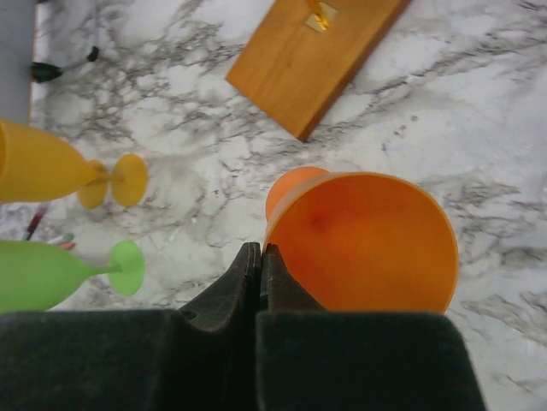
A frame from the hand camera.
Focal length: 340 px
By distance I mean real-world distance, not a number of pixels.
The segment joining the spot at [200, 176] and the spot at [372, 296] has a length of 281 millimeters.
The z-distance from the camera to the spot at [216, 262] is 387 millimeters.
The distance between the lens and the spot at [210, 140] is 402 millimeters.
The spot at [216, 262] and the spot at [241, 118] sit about 167 millimeters from each other.
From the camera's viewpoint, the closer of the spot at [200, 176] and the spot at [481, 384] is the spot at [481, 384].
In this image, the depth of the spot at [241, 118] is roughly 384 millimeters.
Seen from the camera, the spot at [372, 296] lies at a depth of 179 millimeters.
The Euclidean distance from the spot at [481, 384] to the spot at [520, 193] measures 154 millimeters.
